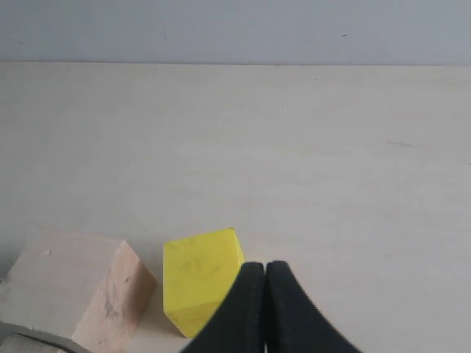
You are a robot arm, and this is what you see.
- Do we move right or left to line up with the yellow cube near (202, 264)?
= left
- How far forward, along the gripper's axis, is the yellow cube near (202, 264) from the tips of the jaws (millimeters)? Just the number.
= 170
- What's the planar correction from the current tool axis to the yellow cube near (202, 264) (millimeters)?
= 44 left, 97 down
